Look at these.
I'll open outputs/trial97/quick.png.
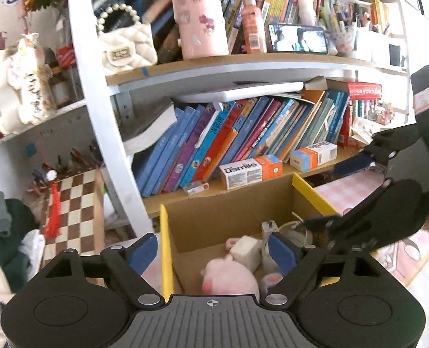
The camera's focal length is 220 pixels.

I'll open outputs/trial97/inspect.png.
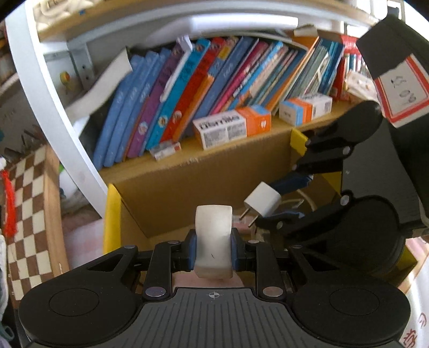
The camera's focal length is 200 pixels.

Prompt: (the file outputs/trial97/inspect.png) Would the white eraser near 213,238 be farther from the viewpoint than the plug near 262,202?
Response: No

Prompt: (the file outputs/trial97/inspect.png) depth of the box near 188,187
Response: 9.6 inches

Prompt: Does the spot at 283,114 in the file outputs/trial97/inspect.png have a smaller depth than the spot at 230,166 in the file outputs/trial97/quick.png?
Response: Yes

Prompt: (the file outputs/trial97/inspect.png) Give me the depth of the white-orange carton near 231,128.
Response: 13.9 inches

